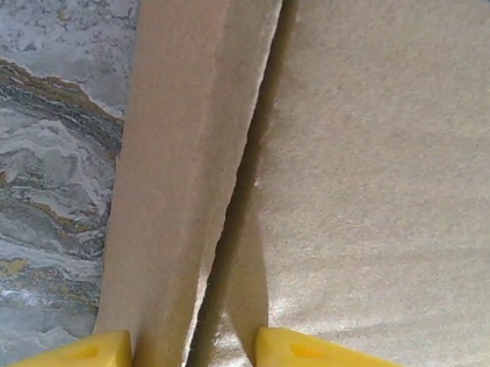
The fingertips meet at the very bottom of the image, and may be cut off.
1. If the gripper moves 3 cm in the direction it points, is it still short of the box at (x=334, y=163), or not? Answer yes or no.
No
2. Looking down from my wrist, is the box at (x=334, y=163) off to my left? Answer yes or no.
No
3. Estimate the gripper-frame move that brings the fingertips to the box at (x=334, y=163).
2.8 cm right, 3.7 cm up and 1.3 cm forward
